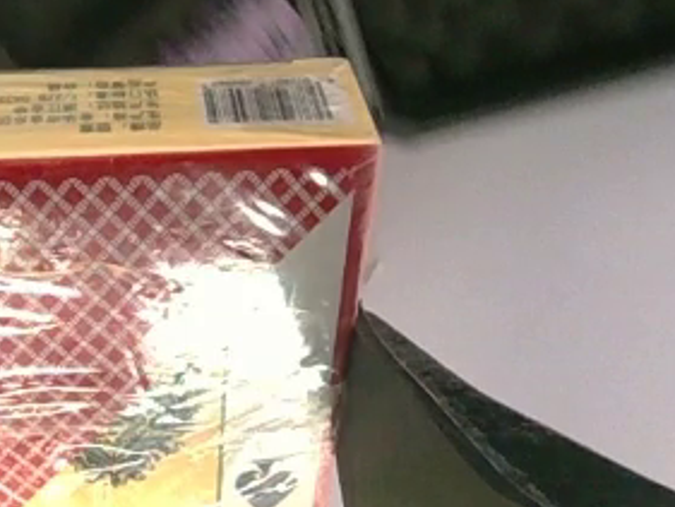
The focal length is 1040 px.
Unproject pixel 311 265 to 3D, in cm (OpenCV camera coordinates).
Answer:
(-0.4, 0.1, 13.1)

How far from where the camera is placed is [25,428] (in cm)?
13.9

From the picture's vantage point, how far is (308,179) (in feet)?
0.40

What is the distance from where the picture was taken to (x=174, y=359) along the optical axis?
0.446 feet

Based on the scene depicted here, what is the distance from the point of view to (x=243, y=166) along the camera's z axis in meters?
0.12

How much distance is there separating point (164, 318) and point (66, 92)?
0.103ft

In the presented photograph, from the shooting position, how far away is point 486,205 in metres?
0.46

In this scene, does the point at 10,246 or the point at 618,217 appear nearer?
the point at 10,246

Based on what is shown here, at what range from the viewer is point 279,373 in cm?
14.2

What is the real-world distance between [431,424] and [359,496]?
0.03m

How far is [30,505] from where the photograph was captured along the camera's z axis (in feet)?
0.48

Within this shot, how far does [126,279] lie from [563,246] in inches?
13.14

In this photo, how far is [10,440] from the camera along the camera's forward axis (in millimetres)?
139

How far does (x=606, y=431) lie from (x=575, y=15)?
163 mm

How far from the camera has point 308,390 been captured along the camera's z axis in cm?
14.4

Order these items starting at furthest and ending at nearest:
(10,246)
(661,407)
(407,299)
(407,299) > (661,407) > (10,246)

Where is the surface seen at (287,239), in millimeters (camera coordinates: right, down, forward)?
(-7, -2, 128)

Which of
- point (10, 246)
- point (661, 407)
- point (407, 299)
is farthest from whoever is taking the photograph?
point (407, 299)

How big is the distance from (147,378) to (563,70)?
25.5cm

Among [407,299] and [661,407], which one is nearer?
[661,407]

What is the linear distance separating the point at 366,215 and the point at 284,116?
0.02m

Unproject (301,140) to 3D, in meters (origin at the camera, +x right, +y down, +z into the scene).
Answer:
(-0.004, -0.013, 0.120)

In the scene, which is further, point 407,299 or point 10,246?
point 407,299
